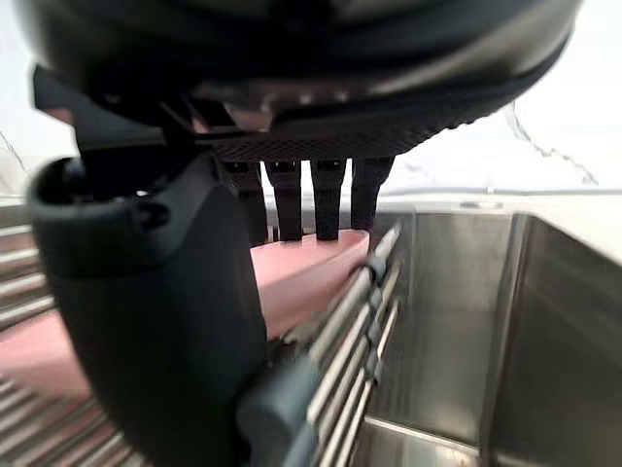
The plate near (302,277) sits 9.8cm from the camera.
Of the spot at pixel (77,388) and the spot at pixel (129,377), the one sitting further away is the spot at pixel (77,388).
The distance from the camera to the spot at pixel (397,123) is 5.8cm.
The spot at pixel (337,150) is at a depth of 6.9cm.
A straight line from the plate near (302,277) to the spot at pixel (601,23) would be 36.5cm long.
